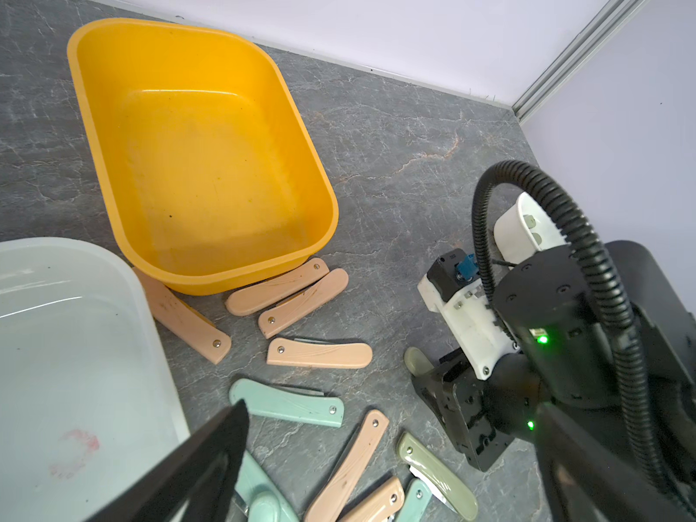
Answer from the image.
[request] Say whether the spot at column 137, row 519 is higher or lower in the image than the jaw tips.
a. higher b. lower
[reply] b. lower
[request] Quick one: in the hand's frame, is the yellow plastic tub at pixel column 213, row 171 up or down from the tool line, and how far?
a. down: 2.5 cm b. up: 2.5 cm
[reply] b. up: 2.5 cm
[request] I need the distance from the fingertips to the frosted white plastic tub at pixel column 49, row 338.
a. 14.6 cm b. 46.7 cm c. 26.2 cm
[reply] c. 26.2 cm
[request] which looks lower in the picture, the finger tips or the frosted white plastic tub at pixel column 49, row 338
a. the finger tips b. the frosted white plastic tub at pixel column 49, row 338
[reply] a. the finger tips
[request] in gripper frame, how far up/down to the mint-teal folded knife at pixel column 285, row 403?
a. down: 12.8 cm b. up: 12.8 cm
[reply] a. down: 12.8 cm
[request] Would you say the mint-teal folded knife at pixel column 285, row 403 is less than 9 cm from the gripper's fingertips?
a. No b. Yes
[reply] a. No
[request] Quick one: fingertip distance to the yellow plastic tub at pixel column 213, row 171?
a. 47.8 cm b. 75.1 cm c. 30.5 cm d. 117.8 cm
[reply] c. 30.5 cm
